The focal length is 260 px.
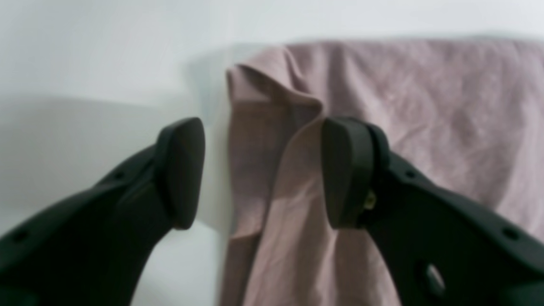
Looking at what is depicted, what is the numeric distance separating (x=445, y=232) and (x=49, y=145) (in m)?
0.162

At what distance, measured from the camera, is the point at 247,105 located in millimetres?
118

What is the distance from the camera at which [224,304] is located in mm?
145

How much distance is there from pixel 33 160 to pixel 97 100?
0.043 metres

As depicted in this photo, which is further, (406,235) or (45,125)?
(45,125)

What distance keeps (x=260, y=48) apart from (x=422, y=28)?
0.277 ft

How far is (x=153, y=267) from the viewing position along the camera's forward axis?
0.456ft

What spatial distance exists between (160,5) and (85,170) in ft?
0.285

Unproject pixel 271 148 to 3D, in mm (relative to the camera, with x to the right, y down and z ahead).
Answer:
(0, -2, 122)

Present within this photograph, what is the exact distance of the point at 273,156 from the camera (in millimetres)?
122

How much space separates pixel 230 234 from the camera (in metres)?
0.132

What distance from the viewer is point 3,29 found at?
0.371 ft

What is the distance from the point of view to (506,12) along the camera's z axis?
136 mm

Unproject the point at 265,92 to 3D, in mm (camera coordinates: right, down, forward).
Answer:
(-3, -27, 117)

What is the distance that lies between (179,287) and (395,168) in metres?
0.129

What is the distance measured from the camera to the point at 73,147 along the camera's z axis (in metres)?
0.124

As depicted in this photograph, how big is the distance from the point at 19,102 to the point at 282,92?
0.403 feet

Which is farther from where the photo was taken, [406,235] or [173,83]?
[173,83]

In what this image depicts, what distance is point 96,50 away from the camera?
11.8cm

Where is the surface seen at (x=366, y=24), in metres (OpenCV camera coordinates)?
(0.047, -0.064, 0.129)

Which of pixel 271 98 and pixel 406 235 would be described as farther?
pixel 271 98
